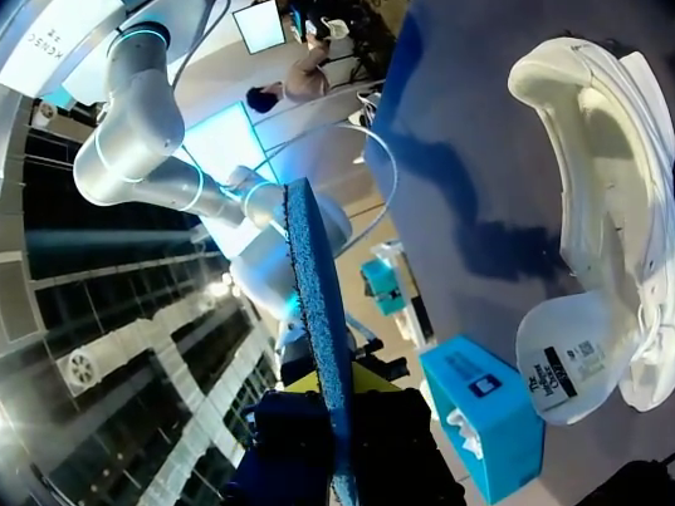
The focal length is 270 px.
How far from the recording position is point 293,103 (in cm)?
173.3

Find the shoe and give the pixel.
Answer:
[610, 244]

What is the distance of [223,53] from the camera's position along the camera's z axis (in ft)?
6.325

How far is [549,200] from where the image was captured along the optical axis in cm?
21.7

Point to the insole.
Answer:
[321,344]

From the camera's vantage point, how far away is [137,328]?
135.80 inches

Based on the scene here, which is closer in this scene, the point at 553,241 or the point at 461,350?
the point at 553,241

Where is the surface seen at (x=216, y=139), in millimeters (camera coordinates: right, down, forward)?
(-800, -754, 1523)

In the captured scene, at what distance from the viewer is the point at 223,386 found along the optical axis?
4.773 m

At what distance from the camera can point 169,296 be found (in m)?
4.441

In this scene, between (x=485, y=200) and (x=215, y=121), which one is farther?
(x=215, y=121)

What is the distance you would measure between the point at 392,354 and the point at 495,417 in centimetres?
245.1

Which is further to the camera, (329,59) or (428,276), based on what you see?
(329,59)

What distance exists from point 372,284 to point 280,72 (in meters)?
2.004

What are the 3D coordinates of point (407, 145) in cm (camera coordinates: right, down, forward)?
(15.4, -24.0, 53.9)

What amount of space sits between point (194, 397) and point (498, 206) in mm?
5425

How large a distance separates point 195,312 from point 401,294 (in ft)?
15.688

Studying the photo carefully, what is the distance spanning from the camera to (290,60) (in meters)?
1.958

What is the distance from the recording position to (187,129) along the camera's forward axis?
141.2cm
